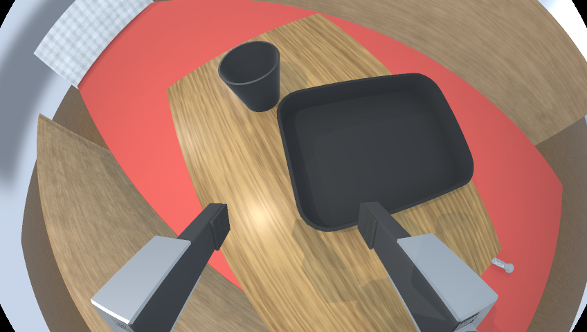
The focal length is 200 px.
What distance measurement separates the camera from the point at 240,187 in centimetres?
29.3

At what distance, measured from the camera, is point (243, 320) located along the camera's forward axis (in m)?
0.456

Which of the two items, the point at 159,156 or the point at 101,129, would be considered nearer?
the point at 159,156

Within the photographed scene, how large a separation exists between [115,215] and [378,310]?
764mm

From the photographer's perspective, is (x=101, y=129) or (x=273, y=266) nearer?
(x=273, y=266)

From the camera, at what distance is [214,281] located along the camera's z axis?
581 mm

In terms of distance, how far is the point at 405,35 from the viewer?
50.3cm

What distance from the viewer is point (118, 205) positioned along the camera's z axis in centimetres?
53.9

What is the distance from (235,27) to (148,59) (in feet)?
0.933

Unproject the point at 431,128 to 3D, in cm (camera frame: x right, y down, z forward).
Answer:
(23.8, -6.4, 28.8)

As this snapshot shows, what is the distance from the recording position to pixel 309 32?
379 millimetres

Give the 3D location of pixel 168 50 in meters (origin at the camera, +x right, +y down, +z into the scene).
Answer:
(-0.349, -0.322, 0.424)

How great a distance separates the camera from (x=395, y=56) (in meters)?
0.342

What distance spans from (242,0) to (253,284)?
0.720 metres

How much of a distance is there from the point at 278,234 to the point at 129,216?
2.103 ft

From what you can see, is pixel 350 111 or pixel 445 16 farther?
pixel 445 16

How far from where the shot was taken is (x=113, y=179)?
66.6cm
